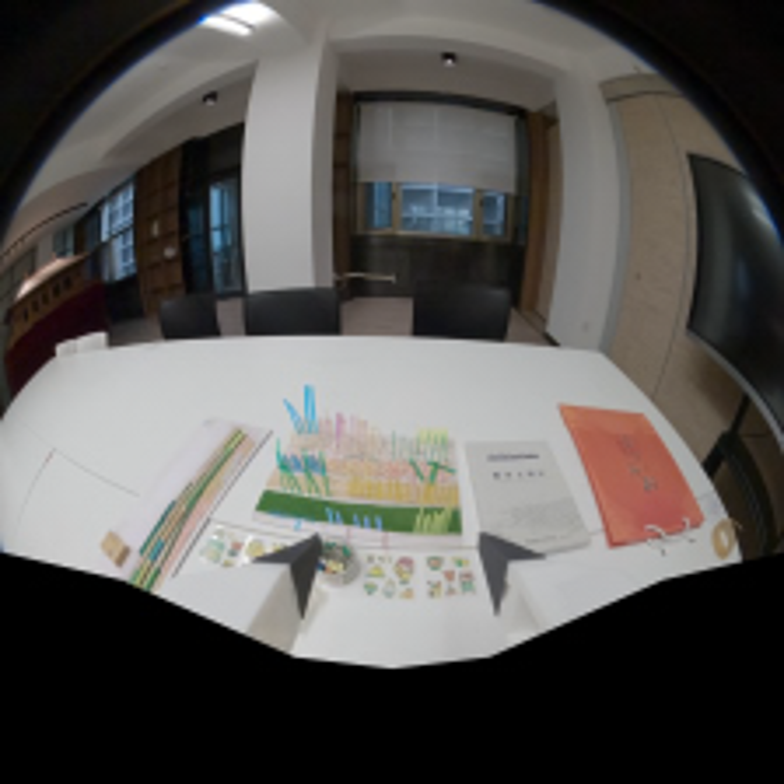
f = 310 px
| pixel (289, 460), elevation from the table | 36 mm |
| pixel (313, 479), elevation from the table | 17 mm |
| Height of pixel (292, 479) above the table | 16 mm |
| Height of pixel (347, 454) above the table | 17 mm |
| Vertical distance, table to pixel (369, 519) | 0 mm |
